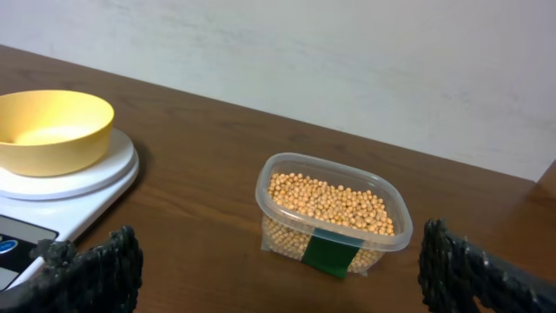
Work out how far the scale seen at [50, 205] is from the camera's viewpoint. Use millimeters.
The depth is 269 millimeters.

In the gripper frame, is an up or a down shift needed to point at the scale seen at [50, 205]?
Move down.

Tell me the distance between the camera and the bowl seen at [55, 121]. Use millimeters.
326 millimeters from the camera.

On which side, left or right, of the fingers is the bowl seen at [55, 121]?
Left for the bowl seen at [55, 121].

